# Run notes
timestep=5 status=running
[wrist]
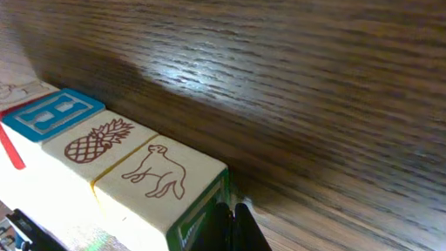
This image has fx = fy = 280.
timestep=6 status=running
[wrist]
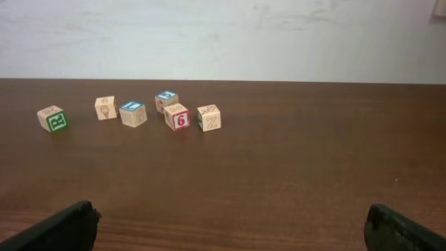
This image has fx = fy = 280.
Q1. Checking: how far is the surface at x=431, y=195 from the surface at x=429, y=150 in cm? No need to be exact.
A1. ~10 cm

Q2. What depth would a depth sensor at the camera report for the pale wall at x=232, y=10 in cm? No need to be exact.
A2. ~55 cm

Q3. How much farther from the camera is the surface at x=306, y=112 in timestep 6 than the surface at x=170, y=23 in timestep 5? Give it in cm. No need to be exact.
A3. 42 cm

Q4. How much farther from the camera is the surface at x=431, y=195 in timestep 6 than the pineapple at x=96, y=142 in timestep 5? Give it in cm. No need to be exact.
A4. 22 cm

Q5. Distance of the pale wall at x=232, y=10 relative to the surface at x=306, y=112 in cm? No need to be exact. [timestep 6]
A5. ~25 cm

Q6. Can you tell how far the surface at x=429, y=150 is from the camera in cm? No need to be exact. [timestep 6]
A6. ~40 cm

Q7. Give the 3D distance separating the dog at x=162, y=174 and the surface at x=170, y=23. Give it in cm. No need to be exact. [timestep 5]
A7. ~4 cm

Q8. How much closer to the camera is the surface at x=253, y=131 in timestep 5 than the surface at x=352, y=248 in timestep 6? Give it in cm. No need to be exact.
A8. 19 cm

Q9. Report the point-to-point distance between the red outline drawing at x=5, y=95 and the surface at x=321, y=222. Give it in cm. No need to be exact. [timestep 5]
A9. ~14 cm

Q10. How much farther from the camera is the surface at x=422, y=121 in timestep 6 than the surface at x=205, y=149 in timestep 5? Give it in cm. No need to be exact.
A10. 37 cm

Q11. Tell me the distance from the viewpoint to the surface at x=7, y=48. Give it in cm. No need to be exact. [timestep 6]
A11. ~63 cm

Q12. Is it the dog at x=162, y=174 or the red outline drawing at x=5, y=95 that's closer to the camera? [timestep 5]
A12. the dog

